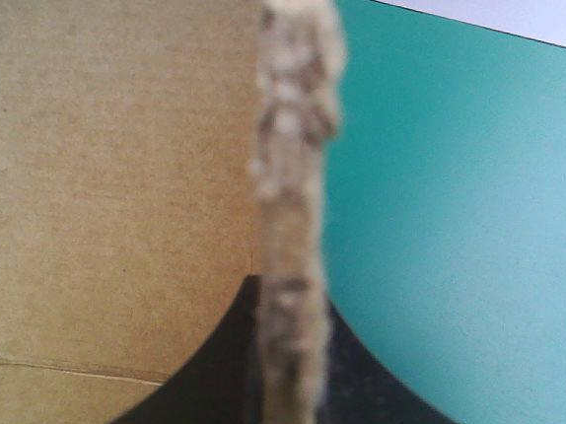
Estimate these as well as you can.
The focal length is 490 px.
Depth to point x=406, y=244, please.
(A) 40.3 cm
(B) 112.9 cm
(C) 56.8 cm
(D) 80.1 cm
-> A
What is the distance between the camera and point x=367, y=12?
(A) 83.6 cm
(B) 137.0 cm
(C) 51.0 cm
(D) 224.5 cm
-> C
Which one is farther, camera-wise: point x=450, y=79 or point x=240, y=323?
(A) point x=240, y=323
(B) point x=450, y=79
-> B
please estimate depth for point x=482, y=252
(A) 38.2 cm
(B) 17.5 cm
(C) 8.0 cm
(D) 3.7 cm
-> A
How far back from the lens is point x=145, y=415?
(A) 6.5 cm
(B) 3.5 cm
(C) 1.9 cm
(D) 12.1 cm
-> A
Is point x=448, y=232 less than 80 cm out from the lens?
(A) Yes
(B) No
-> A
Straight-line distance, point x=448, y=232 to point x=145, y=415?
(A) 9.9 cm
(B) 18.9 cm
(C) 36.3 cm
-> C
